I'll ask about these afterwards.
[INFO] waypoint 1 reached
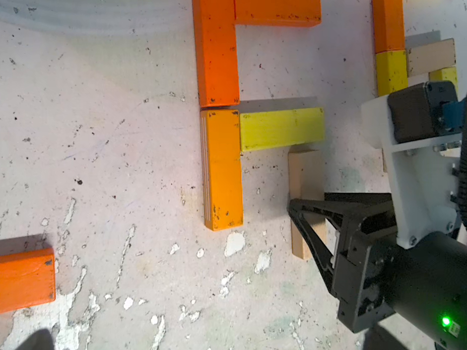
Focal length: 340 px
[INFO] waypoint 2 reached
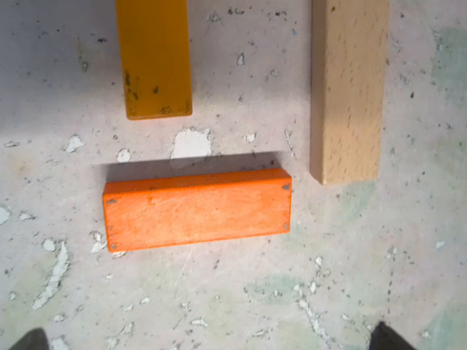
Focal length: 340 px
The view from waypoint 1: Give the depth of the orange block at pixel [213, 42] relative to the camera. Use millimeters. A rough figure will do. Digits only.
251

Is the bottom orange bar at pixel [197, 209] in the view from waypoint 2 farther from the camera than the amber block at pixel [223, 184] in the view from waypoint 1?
No

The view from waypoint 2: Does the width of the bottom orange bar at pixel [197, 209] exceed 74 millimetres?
No

